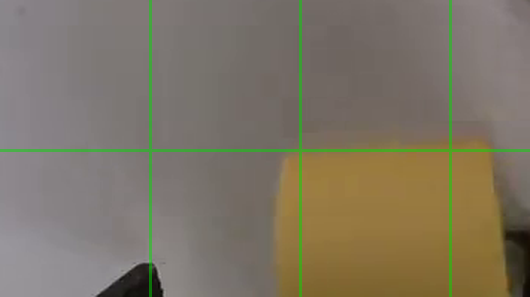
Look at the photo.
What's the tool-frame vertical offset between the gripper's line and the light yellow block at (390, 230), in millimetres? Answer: You need 23 mm up.
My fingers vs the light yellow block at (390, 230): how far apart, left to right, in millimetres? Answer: Maybe 6 mm to the right.
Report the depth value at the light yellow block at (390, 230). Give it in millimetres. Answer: 74 mm from the camera.
